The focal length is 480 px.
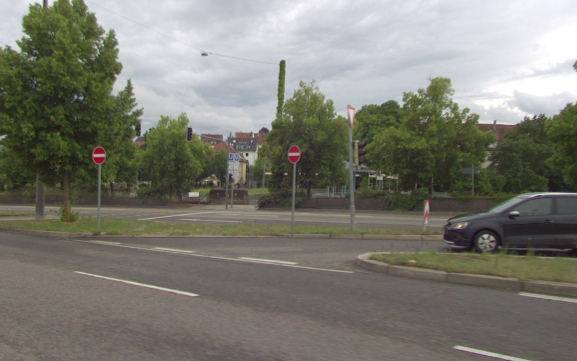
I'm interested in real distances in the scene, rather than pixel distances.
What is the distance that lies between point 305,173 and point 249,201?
10.8m

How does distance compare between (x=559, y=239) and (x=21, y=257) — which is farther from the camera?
(x=559, y=239)

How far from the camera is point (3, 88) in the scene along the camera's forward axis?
16.8 meters

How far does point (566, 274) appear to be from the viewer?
788 centimetres

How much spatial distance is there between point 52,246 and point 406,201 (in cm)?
2343

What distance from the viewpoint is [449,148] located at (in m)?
31.3

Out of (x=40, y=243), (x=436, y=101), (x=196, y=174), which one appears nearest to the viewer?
(x=40, y=243)

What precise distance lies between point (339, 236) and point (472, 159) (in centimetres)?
1882

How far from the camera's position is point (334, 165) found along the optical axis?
3610 cm

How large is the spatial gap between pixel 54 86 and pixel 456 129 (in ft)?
77.9

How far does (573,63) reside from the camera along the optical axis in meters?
28.9

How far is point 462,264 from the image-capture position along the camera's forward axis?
29.2 feet

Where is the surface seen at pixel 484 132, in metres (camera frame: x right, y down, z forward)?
(12.67, -3.03, 32.50)

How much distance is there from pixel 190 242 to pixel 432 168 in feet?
69.1

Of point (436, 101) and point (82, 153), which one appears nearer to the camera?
point (82, 153)

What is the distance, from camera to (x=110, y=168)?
20.2 m

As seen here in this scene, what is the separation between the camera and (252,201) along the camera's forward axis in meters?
47.4

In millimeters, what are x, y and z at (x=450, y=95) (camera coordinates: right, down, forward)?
(10492, -5404, 32262)

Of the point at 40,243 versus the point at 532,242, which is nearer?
the point at 532,242

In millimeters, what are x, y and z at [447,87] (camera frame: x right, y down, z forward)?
(10295, -5927, 32386)

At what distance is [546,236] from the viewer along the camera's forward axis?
1173cm

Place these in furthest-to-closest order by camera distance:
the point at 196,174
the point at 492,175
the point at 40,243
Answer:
the point at 196,174 > the point at 492,175 > the point at 40,243

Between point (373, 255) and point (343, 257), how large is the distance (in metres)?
0.83
